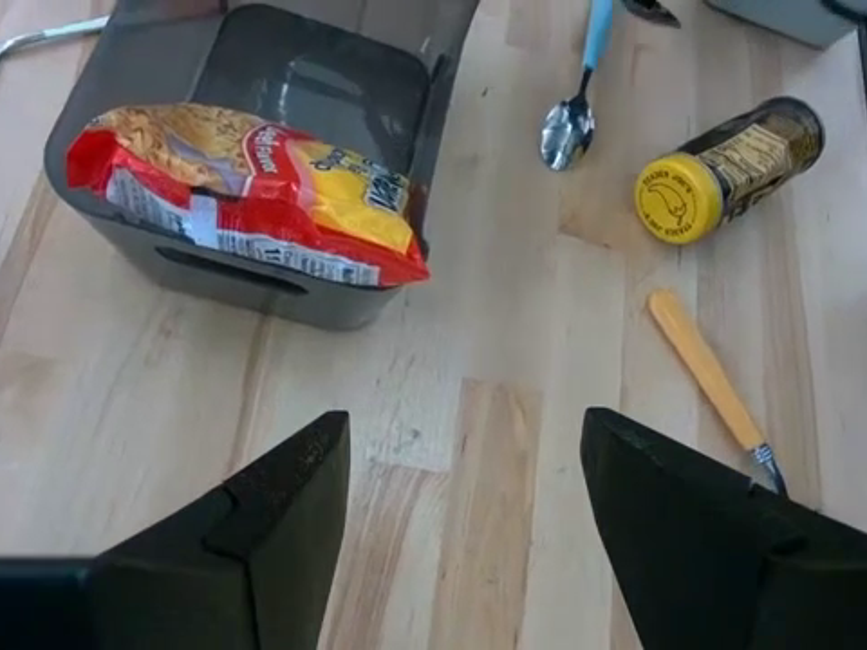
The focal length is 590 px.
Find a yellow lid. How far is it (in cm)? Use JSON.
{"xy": [676, 186], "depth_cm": 31.1}
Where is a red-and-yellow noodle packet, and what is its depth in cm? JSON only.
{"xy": [223, 177], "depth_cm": 18.0}
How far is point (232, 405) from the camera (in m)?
0.266
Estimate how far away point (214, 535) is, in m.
0.062
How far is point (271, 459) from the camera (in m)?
0.083
